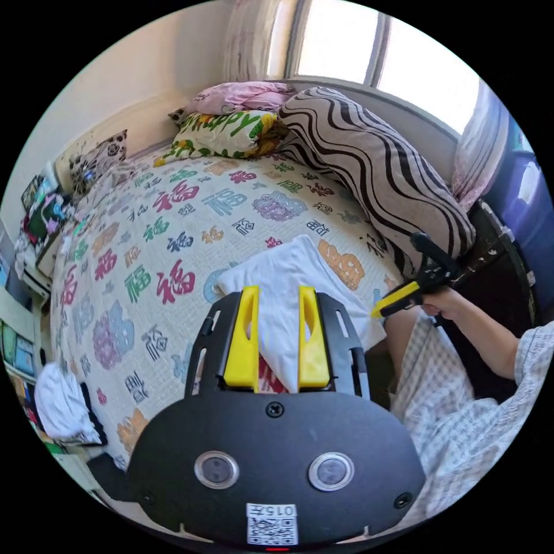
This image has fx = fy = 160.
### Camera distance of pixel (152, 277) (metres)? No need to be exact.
0.38 m

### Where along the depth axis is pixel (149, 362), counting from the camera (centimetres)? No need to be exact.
28 cm

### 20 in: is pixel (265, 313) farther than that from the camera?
no

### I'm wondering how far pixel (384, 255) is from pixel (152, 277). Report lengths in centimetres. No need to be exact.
75 cm

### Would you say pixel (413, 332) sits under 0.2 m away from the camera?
no

